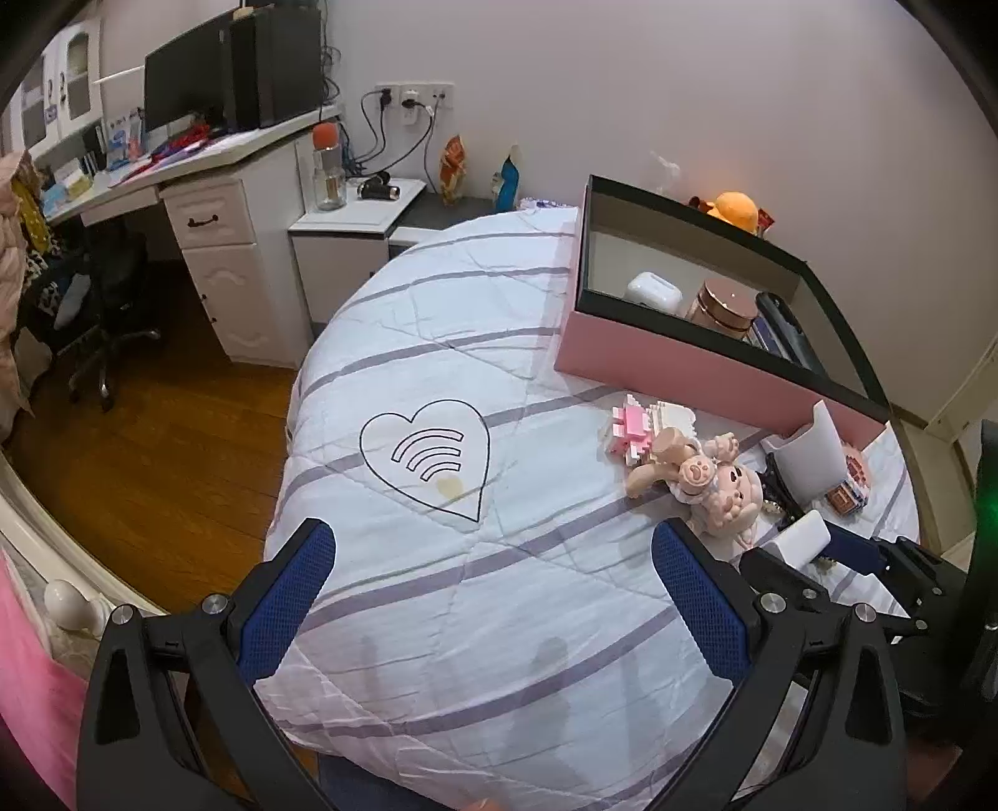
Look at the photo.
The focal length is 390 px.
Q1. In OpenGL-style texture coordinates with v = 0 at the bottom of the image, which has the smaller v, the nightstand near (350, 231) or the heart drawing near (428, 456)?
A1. the heart drawing

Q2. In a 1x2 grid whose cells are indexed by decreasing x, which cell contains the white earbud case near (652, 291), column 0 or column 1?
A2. column 0

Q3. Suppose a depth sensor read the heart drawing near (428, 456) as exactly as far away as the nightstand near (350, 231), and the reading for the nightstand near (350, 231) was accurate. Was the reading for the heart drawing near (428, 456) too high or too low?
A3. too high

